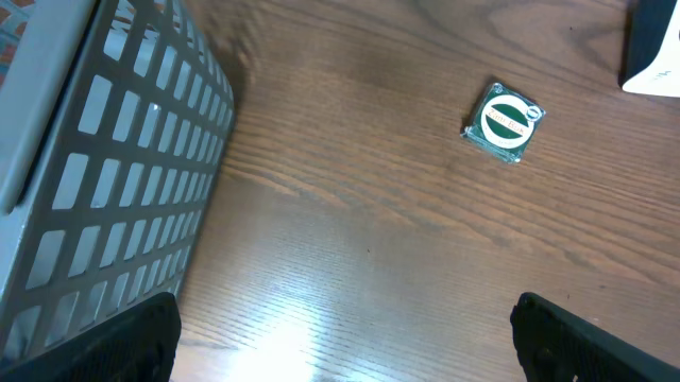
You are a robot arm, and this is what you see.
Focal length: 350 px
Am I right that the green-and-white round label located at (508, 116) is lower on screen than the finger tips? No.
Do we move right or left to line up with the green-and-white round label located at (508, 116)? Right.
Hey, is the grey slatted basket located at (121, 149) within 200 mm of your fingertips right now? Yes.
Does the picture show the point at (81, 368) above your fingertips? No.
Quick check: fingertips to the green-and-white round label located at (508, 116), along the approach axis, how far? 28.5 cm.
